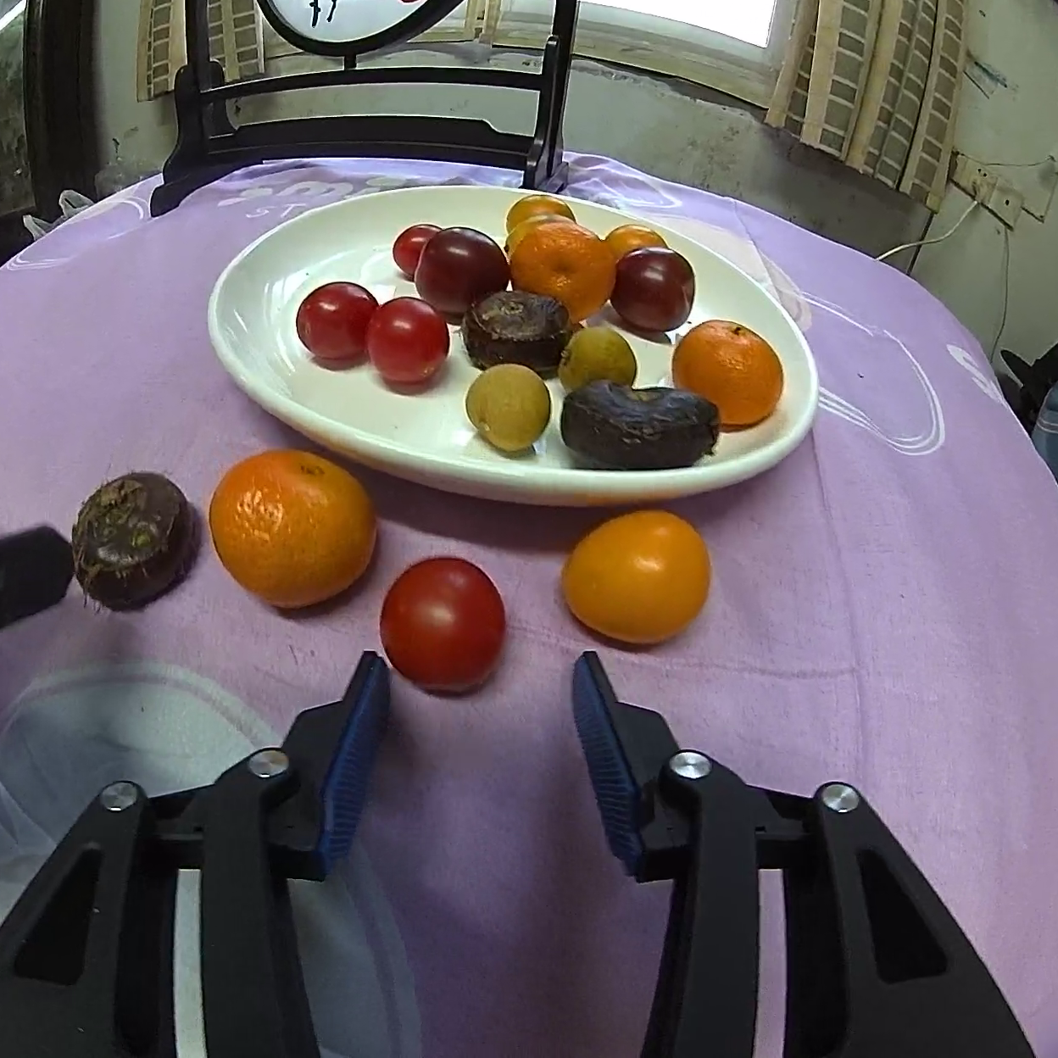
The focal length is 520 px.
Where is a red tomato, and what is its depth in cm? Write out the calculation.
Location: (443, 620)
Endpoints: (442, 558), (442, 692)
Apparent size = 692 − 558 = 134 px
True size ≈ 3.1 cm
Distance from the camera = focal length × true size / apparent size = 520 × 3.1 / 134 = 12.0 cm
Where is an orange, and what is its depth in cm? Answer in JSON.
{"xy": [292, 520], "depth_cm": 11.4}
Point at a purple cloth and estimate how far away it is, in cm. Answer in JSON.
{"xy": [900, 631], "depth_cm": 13.8}
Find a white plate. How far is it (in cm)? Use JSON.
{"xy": [259, 332], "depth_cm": 18.3}
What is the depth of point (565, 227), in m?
0.193
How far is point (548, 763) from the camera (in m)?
0.116
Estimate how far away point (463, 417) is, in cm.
17.5
